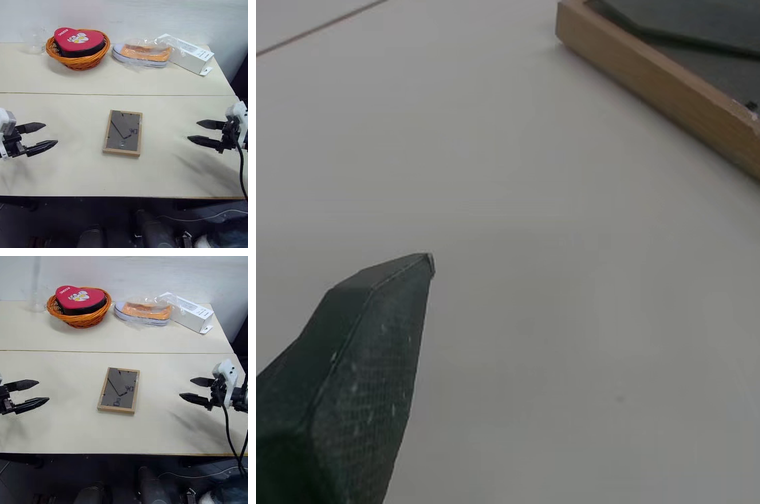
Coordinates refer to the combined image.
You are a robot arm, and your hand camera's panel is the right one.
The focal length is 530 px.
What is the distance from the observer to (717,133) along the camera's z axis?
23.0 centimetres

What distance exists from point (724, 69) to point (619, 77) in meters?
0.05

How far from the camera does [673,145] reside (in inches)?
9.51

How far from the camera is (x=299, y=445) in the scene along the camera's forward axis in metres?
0.06

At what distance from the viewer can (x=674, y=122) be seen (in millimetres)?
250

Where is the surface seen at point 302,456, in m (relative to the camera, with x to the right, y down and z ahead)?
(-0.022, 0.022, 0.059)

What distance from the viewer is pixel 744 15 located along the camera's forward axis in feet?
0.90

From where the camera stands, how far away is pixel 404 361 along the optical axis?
86mm

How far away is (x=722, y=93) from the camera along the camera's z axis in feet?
0.75

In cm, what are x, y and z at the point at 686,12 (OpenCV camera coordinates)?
(9.4, -12.6, 26.5)

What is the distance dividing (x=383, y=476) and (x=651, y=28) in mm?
241

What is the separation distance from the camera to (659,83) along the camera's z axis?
24.2cm

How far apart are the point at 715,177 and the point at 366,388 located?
0.659 feet

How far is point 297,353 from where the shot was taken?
6.7 cm

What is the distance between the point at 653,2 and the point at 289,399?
0.896ft

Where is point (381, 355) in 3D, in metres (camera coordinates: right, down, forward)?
(-0.017, 0.014, 0.076)
